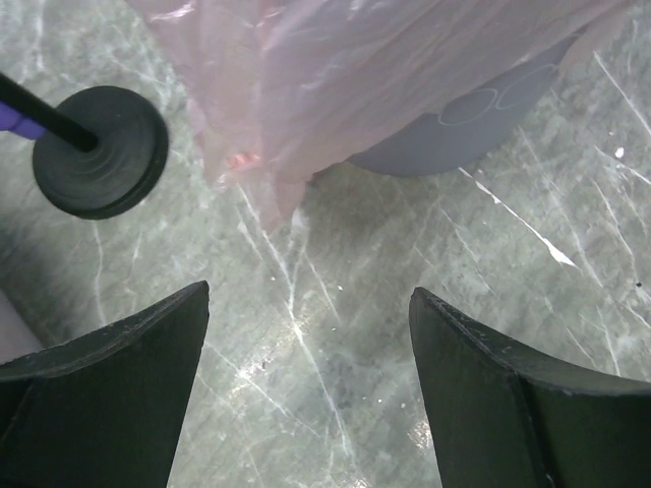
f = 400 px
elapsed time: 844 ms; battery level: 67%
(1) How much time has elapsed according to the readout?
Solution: The elapsed time is 844 ms.
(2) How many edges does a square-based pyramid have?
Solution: Eight edges
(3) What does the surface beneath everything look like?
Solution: Grey marble-patterned, with white veins
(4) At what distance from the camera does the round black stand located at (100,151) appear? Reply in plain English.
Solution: Looks like 31.5 cm.
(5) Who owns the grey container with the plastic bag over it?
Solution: Can't tell from the photo
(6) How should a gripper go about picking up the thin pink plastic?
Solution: Pinch a loose fold gently and lift slowly so the thin plastic doesn't tear.
